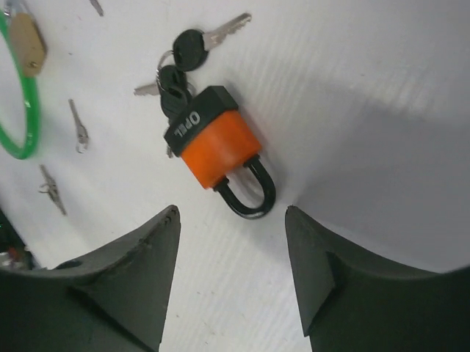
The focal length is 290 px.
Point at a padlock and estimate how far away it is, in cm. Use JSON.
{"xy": [211, 136], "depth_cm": 14.8}
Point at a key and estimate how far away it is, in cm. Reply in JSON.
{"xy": [193, 44], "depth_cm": 16.1}
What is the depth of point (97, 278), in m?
0.060
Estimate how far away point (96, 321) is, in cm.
6.3
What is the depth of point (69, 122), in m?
0.289
